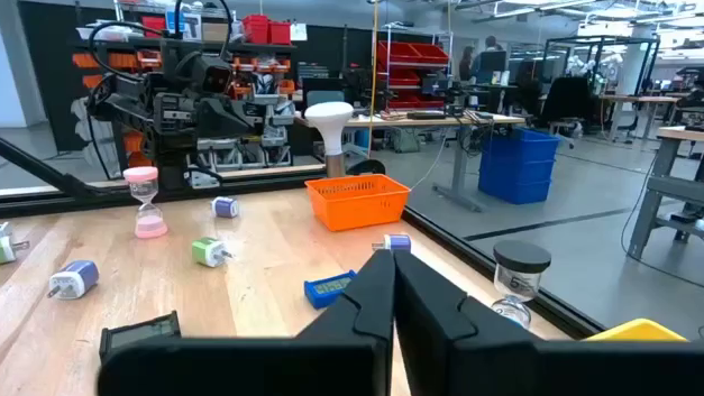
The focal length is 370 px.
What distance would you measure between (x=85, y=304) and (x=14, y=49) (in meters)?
4.952

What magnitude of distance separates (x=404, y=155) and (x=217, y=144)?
110.12 inches

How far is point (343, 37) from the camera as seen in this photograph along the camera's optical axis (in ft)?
12.929

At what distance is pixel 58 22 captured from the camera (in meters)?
3.401

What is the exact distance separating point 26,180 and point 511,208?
3.943m

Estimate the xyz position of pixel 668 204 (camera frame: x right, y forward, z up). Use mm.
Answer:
(2163, 2457, -46)

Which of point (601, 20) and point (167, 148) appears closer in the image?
point (167, 148)

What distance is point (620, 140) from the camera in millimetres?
5238

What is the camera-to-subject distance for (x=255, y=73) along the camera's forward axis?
2.248 metres

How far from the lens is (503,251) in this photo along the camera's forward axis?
0.310 m

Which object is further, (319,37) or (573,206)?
(319,37)

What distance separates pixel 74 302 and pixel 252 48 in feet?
6.723

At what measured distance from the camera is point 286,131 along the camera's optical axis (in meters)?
2.402

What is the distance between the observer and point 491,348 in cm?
4.6

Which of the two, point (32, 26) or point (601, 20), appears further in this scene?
point (601, 20)

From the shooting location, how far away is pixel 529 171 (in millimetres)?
3023

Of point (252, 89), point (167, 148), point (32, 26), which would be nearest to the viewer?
point (167, 148)

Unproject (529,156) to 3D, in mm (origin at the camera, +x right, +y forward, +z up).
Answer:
(1443, 2963, 337)

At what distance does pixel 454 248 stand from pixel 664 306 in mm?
1951

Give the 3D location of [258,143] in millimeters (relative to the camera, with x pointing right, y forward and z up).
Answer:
(-601, 2373, 354)

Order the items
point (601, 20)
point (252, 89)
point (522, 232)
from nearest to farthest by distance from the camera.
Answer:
point (252, 89), point (522, 232), point (601, 20)

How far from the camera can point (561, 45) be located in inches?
177.44

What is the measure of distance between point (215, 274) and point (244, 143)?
2003 mm
